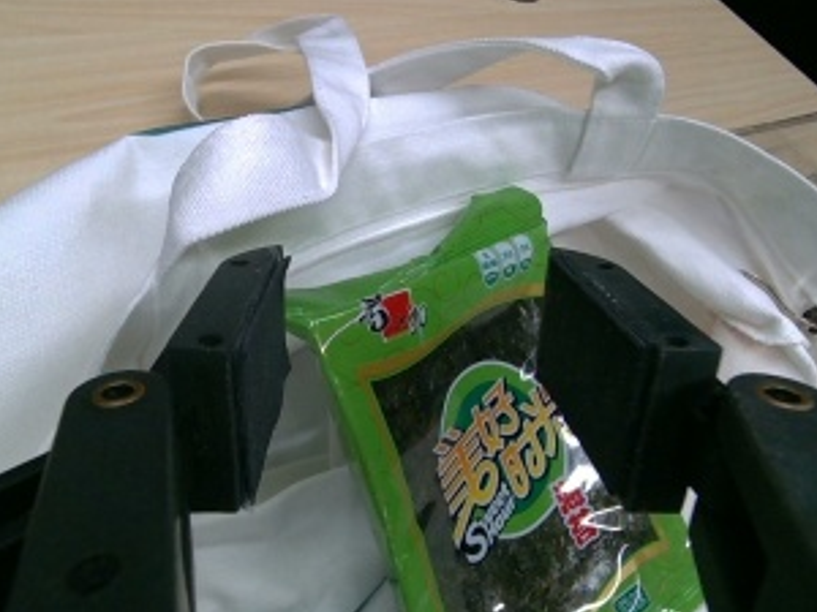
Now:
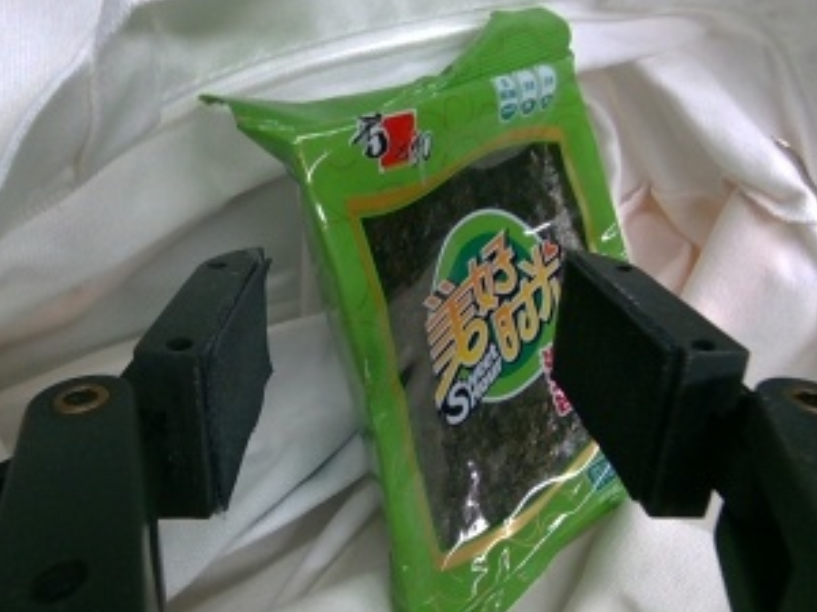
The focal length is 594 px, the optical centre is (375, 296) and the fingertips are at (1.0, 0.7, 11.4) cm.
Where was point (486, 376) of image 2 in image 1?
[500, 514]
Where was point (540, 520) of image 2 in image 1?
out of view
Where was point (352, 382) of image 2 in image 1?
[375, 528]
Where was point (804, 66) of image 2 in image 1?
[754, 209]
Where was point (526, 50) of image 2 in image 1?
[503, 224]
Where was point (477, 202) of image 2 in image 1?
[474, 356]
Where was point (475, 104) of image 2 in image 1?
[461, 276]
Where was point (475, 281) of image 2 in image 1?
[480, 426]
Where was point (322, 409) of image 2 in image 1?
[351, 557]
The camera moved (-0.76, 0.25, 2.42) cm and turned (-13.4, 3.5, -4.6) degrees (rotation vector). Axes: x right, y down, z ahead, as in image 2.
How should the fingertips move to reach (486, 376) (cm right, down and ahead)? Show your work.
In image 1: (500, 514)
Lens distortion: small
Corrected for the turn = (500, 514) rotated by (13.4, -3.5, 4.6) degrees = (445, 372)
Shift in x = 445 - 486 = -41 px
Pixels from centre = 445 - 375 = 70 px
Depth = (focal length * move right - pixels from centre * move ahead) / shift = (594 * (-0.76) - 70 * 2.42) / (-41) = (-451.44 - 169.4) / (-41) = -620.84 / (-41) = 15.1 cm
Right of the camera = (x - centre x) * depth / focal length = (486 - 375) * 15.1 / 594 = 2.8 cm
Down from the camera = (y - centre y) * depth / focal length = (376 - 296) * 15.1 / 594 = 2.0 cm
From the fingertips = (right, down, depth) - fingertips = (2.8, 2.0, 15.1) - (1.0, 0.7, 11.4) = (1.8, 1.3, 3.7) cm
Between the fingers? no
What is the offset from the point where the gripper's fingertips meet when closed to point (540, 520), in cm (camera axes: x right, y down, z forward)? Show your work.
In image 1: out of view, so can't triangulate
Depth ~ 15.9 cm
Right of the camera = (x - centre x) * depth / focal length = (540 - 375) * 15.9 / 594 = 4.4 cm
Down from the camera = (y - centre y) * depth / focal length = (520 - 296) * 15.9 / 594 = 6.0 cm
From the fingertips = (right, down, depth) - fingertips = (4.4, 6.0, 15.9) - (1.0, 0.7, 11.4) = (3.4, 5.3, 4.5) cm
Between the fingers? no
